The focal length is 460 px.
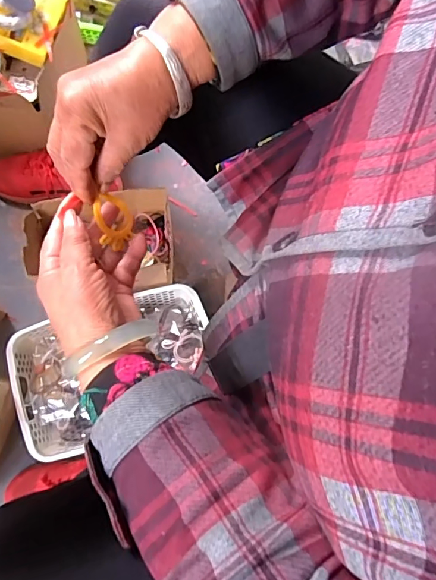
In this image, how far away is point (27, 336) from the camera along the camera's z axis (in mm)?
676

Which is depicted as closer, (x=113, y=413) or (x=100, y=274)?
(x=113, y=413)

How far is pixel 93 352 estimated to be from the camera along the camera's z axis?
0.301 m

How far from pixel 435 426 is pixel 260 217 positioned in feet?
0.764

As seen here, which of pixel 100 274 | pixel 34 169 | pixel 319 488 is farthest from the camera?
pixel 34 169

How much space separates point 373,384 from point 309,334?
4.1cm

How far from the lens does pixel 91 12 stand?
0.843m

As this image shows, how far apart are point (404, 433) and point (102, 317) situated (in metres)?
0.204

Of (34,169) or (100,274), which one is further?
(34,169)

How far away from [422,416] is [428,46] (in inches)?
6.96

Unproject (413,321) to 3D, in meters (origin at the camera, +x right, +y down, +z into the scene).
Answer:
(0.070, 0.011, 0.179)

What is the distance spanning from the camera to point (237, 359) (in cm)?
32.0

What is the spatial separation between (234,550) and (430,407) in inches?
5.63

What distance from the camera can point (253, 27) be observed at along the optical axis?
0.291m

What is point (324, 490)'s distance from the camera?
210 millimetres

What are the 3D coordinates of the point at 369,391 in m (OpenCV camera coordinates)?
(0.057, 0.039, 0.186)

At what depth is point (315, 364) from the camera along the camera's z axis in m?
0.210

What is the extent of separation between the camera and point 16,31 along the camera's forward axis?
577 mm

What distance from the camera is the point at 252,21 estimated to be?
29.0cm

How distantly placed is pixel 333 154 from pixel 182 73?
122 millimetres

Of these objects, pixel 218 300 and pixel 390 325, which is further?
pixel 218 300

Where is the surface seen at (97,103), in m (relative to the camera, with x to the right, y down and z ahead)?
(-0.078, -0.120, 0.280)

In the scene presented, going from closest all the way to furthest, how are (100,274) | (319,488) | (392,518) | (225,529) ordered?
(392,518)
(319,488)
(225,529)
(100,274)
